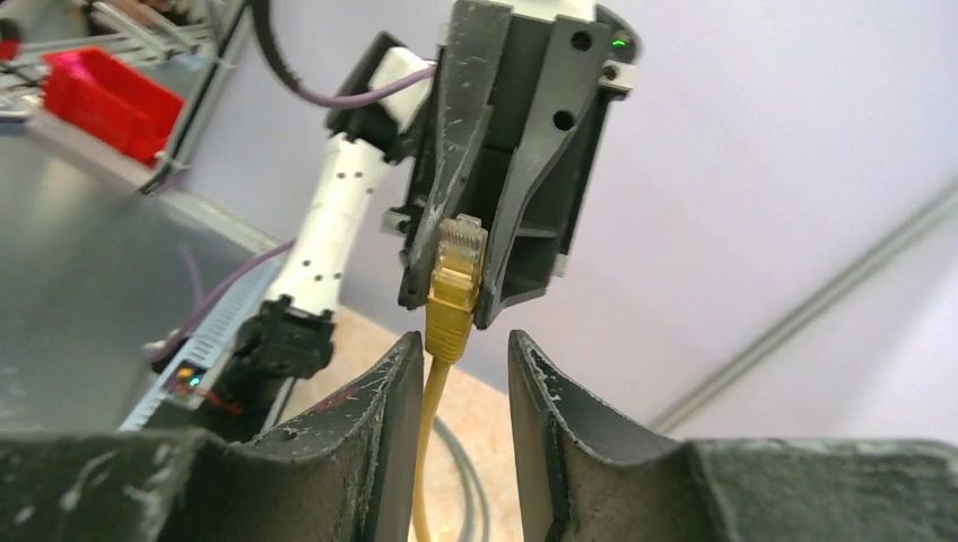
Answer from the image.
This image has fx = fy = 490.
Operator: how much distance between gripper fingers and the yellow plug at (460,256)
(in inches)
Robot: roughly 1.3 inches
